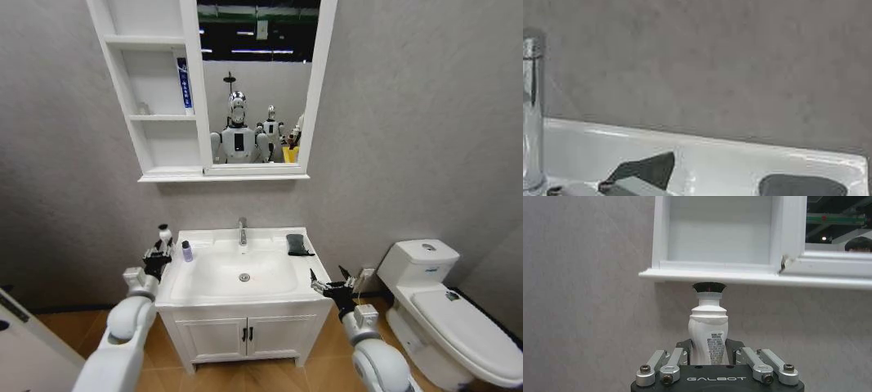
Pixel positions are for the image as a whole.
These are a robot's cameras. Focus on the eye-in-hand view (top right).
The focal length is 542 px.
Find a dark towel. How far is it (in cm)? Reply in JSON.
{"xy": [805, 191], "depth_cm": 58.3}
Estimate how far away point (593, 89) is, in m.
0.66
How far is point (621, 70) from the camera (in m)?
0.66
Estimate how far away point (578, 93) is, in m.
0.66
